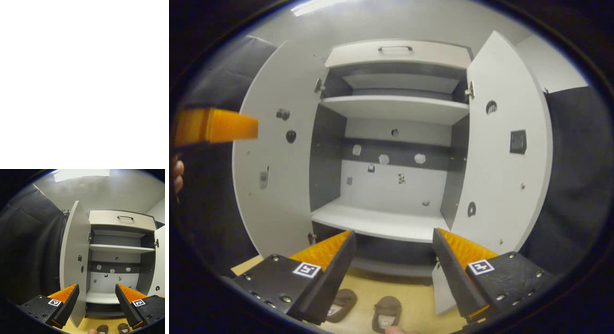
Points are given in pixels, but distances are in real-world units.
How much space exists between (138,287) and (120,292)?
57.4 centimetres

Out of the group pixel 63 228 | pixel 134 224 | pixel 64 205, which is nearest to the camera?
pixel 134 224

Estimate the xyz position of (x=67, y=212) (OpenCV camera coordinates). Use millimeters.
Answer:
(-268, -671, 968)

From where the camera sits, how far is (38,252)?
556 millimetres

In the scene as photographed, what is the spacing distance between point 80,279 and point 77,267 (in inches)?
3.38

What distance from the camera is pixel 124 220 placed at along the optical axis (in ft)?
1.217

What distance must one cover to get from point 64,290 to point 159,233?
53.4 cm

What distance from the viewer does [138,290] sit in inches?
15.66

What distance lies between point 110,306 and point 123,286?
0.615 metres

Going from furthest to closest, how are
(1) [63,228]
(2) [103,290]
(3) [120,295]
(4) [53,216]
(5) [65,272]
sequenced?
(1) [63,228], (4) [53,216], (2) [103,290], (5) [65,272], (3) [120,295]

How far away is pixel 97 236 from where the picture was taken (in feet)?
2.021

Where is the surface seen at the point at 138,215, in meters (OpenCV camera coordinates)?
(0.375, -0.297, 0.345)

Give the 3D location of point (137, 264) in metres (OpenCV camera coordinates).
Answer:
(0.454, 0.126, 0.474)

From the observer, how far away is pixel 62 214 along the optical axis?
0.866m

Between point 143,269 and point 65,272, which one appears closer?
point 65,272

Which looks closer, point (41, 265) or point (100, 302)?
point (100, 302)

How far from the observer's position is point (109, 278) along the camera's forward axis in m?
0.544

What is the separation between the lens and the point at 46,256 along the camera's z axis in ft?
2.137

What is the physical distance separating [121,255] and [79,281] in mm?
405

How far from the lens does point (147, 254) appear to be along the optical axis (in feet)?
1.241

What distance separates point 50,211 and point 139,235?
905mm

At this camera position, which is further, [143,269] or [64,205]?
[64,205]

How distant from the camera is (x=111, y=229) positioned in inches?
17.51
